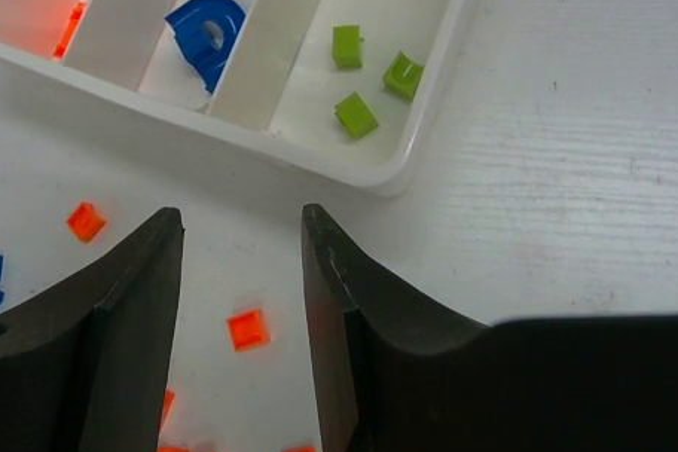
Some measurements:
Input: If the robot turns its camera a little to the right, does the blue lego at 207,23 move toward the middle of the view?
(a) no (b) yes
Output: a
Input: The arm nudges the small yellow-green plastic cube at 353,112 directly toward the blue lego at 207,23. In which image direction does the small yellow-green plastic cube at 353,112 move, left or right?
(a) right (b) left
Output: b
